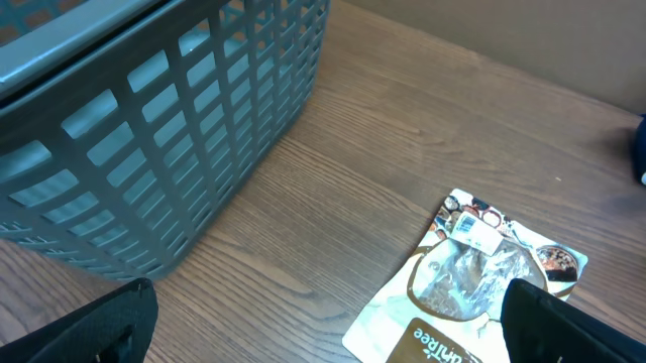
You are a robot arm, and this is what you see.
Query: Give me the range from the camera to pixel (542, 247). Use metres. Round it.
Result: The camera is separated from pixel (542, 247) by 0.36 metres.
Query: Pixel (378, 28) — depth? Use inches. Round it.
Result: The range from the camera to pixel (378, 28) is 25 inches.
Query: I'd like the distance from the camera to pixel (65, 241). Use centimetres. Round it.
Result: Pixel (65, 241) is at a depth of 20 centimetres.
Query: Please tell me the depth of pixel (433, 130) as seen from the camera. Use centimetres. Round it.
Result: From the lens, pixel (433, 130) is about 49 centimetres away.
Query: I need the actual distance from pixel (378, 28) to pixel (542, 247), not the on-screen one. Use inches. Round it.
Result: In the real scene, pixel (378, 28) and pixel (542, 247) are separated by 19 inches, point to point.
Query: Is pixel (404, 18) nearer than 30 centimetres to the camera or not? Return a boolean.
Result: false
